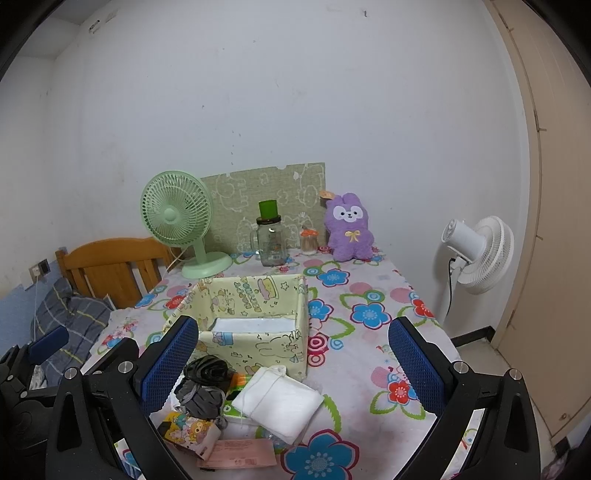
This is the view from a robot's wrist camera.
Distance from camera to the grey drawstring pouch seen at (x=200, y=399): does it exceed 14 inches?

no

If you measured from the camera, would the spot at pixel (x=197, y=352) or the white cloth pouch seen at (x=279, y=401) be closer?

the white cloth pouch seen at (x=279, y=401)

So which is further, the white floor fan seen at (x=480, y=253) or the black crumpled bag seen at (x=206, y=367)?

the white floor fan

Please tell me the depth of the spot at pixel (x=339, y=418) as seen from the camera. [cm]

22.1 centimetres

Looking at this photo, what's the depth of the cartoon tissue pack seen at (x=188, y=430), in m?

0.182 metres

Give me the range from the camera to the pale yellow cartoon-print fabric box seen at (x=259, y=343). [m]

0.255 metres

